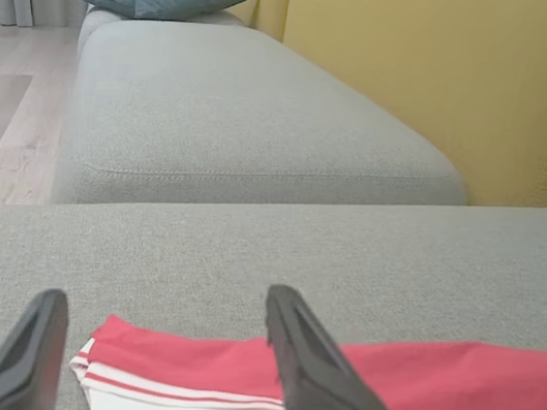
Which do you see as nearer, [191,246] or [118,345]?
[118,345]

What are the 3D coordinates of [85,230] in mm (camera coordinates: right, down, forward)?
(-151, 20, 391)

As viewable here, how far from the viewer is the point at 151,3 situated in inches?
61.30

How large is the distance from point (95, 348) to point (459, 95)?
2.464ft

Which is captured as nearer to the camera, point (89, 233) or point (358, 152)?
point (89, 233)

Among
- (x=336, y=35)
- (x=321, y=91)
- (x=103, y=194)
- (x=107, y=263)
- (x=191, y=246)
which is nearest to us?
(x=107, y=263)

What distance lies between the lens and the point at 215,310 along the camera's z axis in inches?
12.34

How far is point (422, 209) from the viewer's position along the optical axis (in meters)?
0.522

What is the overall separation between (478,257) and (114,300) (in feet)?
0.940

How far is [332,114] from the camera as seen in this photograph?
82.8 cm

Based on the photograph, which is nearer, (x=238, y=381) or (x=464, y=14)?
(x=238, y=381)

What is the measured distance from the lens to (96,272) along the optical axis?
13.12 inches

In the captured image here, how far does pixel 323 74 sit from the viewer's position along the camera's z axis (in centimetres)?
112.3

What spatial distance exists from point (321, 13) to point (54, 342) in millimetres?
1405

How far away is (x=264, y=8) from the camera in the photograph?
1793 millimetres

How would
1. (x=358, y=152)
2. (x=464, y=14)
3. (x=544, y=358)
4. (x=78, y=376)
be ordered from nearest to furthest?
(x=78, y=376) → (x=544, y=358) → (x=358, y=152) → (x=464, y=14)

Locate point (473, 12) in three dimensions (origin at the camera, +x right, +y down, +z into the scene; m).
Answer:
(0.286, -0.280, 0.845)

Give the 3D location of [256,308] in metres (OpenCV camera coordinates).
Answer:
(-0.010, 0.066, 0.322)

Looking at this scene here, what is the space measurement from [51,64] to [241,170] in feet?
7.130

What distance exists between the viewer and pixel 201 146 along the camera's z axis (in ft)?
2.182

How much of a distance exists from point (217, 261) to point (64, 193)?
34.4 centimetres

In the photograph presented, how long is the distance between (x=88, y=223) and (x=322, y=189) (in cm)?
34.7

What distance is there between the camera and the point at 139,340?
25.5 centimetres
